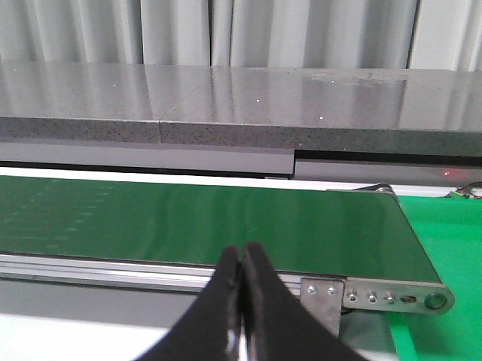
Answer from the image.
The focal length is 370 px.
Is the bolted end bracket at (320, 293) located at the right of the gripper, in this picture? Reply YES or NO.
YES.
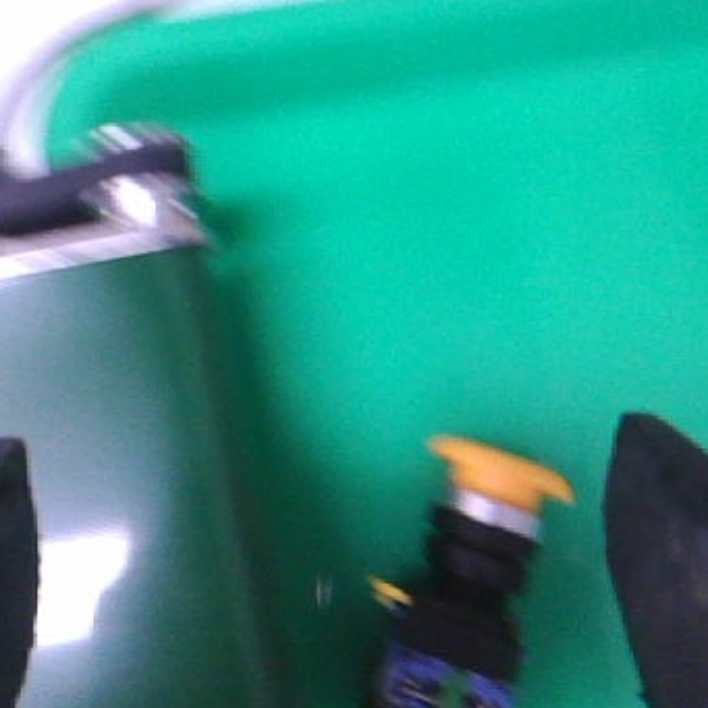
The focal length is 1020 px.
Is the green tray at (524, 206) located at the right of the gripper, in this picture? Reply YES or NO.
YES.
